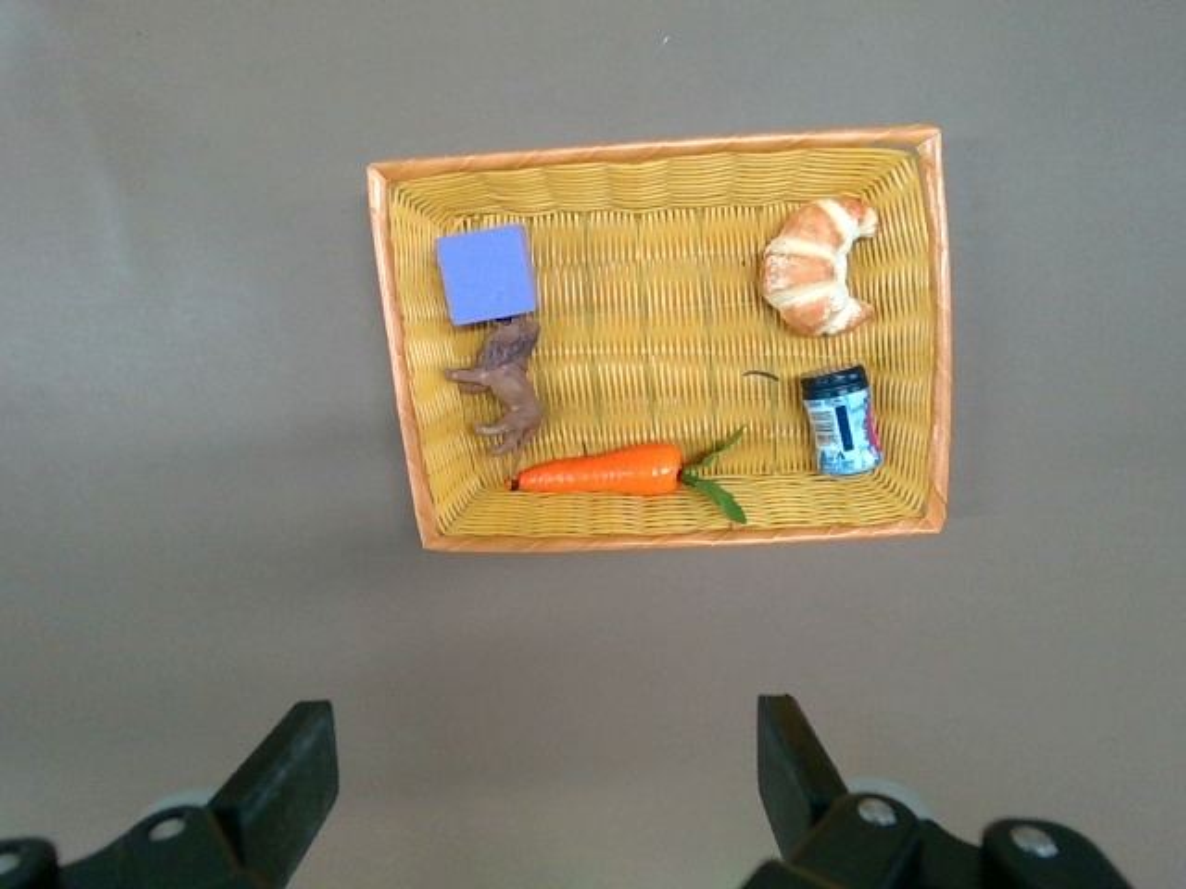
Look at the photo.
- Considering only the image's vertical axis, to reach the purple cube at (x=488, y=276), which way does the toy carrot need to move?
= up
- The croissant is where the purple cube at (x=488, y=276) has to end up. Which way does it move, left or right?
= right
- Hey, quick question: would the purple cube at (x=488, y=276) be too wide for the gripper if the fingers open to 30 millimetres?
= yes
- Compared with 580 millimetres, is the yellow tray at (x=649, y=232) narrower?
= yes
- vertically in the picture, does the yellow tray at (x=649, y=232) go down or up to reach the toy carrot?
= down
- To move the toy carrot at (x=643, y=471) onto the spot where the croissant at (x=805, y=260) is, which way and how far in camera left/right, up/down and forward/back? Report lengths in mm. Count right and down and forward as positive.
= [111, -151, -51]
